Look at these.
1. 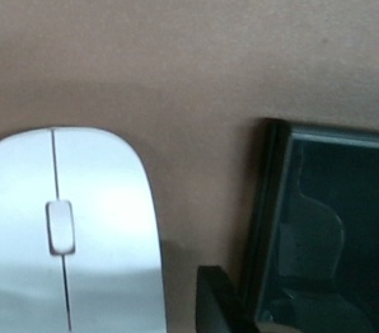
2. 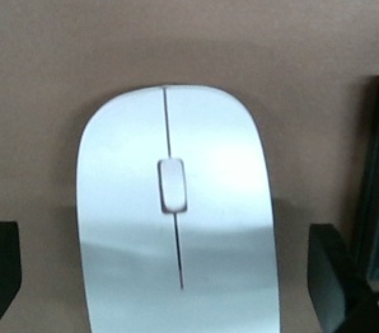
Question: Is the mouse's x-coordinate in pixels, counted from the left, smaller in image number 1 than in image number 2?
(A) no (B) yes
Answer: B

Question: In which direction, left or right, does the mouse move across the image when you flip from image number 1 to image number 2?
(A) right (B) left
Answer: A

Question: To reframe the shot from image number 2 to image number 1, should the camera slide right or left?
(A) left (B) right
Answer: B

